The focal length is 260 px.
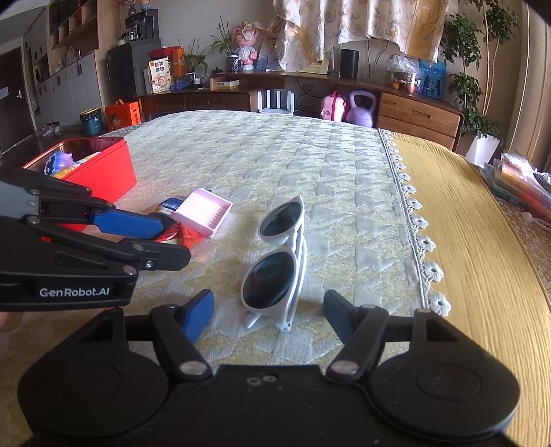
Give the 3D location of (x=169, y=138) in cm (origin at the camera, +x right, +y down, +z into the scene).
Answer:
(-18.3, -17.6, 42.0)

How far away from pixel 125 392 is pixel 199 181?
0.273m

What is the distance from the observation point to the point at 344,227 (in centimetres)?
22.5

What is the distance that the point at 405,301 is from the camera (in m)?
0.162

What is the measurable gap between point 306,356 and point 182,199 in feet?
0.575

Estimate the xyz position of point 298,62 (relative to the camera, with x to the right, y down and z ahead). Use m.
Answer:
(0.190, -1.187, 1.469)

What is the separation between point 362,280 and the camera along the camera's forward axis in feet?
0.587

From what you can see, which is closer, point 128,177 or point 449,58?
point 128,177

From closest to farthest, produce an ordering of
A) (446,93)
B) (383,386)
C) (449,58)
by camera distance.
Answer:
(383,386) → (449,58) → (446,93)

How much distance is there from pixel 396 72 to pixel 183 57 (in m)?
1.751

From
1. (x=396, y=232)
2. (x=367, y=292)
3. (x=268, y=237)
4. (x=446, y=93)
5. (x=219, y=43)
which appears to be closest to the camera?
(x=367, y=292)

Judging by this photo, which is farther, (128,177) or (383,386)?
(128,177)

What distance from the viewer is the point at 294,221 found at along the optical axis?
0.630 feet

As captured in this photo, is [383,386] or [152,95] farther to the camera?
[152,95]

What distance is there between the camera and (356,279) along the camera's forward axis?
0.180 m

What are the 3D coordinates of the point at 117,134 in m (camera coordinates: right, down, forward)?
(-0.359, -0.234, 0.492)

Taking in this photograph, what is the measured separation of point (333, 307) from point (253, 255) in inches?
3.61

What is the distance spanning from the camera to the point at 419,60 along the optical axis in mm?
1156

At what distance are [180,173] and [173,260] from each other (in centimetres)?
18.2

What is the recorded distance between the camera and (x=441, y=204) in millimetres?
263

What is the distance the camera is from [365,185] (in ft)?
0.933

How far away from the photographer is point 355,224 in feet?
0.750

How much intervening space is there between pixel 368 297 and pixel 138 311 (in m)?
0.160
